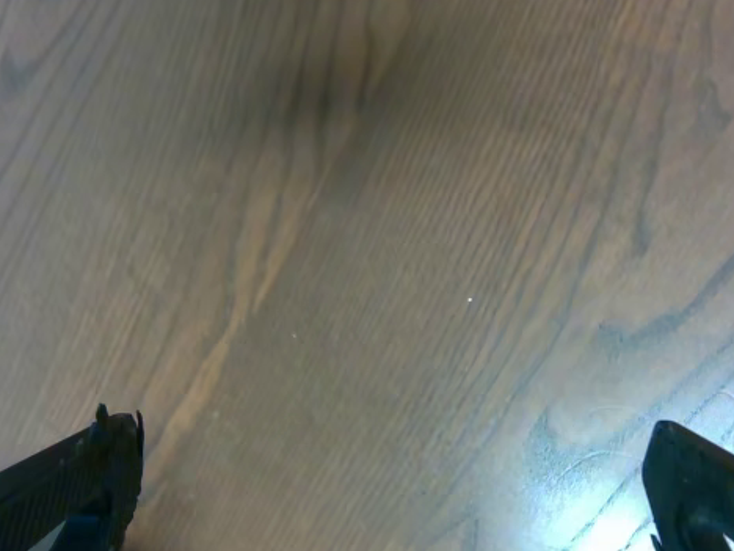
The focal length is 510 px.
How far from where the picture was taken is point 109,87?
372 mm

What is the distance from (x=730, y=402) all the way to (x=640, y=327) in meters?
0.057

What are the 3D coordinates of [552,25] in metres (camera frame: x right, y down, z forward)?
(0.102, -0.137, 0.273)

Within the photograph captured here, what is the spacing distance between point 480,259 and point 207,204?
0.608ft

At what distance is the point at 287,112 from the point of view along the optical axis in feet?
1.069

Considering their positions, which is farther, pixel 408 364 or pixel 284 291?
pixel 284 291

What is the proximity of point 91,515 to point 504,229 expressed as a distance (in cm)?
24.2

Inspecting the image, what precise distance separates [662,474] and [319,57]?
29.9cm

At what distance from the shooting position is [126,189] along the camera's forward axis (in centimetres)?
36.9

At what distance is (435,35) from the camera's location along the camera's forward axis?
29.4 cm

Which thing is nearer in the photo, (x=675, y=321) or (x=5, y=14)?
(x=675, y=321)

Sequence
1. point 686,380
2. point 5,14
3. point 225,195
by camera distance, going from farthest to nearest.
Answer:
point 5,14 > point 225,195 > point 686,380

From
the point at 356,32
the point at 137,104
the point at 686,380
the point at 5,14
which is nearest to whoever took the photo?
the point at 686,380

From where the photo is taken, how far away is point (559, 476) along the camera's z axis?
0.911 ft

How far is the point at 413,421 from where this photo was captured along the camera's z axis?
0.998 ft

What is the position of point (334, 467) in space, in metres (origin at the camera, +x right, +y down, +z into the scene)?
(-0.020, 0.120, 0.321)

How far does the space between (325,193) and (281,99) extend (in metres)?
0.068

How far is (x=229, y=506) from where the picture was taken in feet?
1.139

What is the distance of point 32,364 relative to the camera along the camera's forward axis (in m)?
0.403

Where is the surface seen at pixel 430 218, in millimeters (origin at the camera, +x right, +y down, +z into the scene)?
(38, -33, 297)

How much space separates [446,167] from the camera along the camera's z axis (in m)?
0.294

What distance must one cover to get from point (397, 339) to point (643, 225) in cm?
15.0
